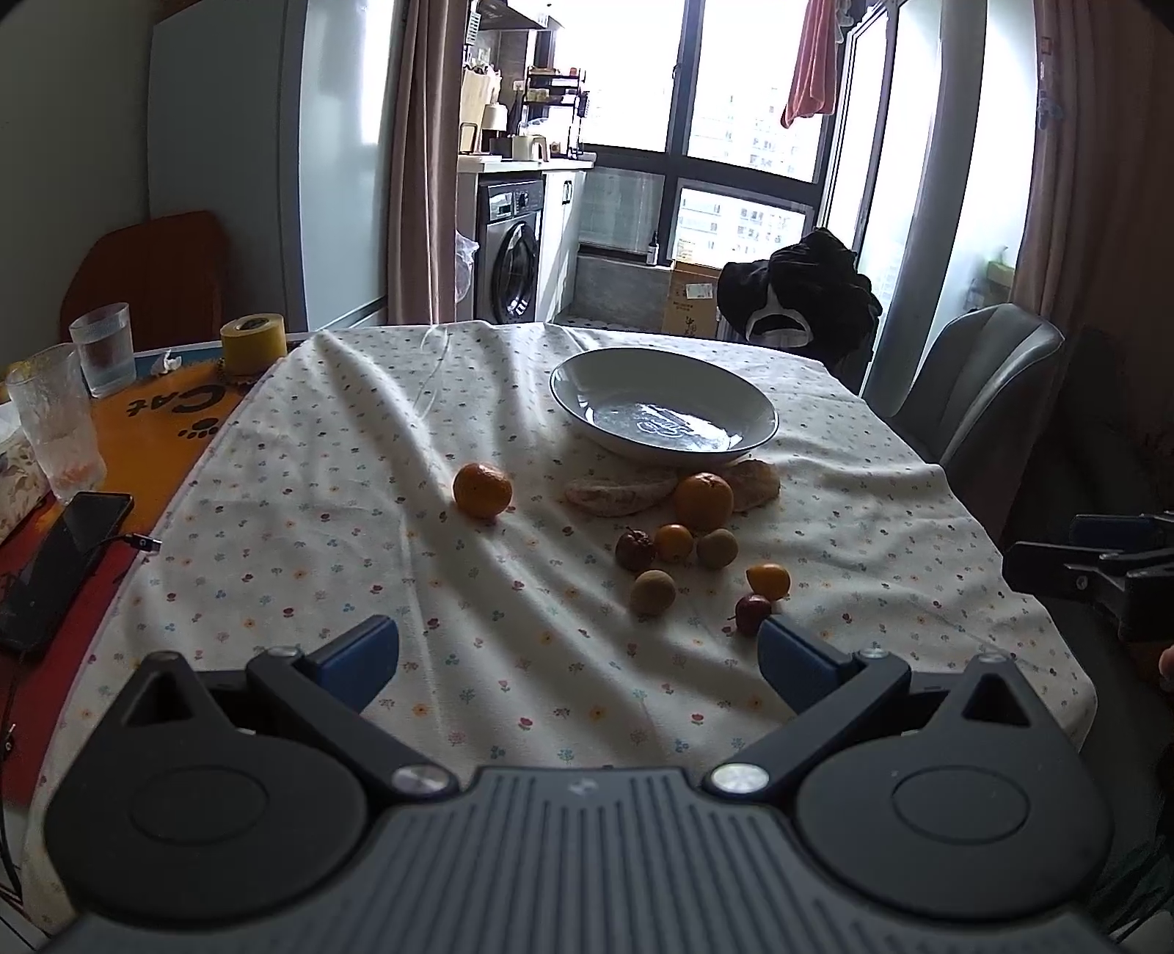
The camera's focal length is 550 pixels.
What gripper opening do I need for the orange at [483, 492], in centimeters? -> 4 cm
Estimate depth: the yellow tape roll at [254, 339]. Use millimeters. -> 516 mm
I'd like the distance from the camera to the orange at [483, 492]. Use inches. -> 14 in
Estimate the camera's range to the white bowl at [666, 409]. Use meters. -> 0.53 m
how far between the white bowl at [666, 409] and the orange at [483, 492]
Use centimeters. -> 24 cm
